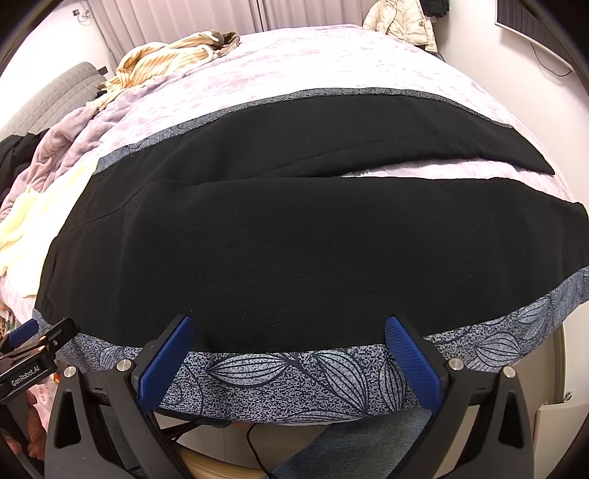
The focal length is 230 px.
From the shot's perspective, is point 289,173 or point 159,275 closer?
point 159,275

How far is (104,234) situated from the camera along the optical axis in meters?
0.180

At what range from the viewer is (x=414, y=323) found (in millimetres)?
117

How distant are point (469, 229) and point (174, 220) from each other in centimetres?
21.9

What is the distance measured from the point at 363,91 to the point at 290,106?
113 millimetres

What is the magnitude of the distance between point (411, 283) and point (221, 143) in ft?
0.732

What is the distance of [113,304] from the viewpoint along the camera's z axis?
0.144m

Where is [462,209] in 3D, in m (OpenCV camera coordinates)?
(0.136, -0.033, 0.137)

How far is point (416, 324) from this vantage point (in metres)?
0.117

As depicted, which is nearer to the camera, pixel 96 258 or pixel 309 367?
pixel 309 367

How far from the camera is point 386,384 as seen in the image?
11.0cm

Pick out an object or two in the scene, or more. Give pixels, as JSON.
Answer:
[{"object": "pale jacket", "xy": [400, 17]}]

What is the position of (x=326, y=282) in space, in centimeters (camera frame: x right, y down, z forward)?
(2.2, 1.8, 13.0)

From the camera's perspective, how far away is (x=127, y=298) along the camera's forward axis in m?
0.142

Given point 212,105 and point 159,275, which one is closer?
point 159,275

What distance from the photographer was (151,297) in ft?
0.457

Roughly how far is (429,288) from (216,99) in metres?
0.441

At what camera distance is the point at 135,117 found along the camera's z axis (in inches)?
15.41
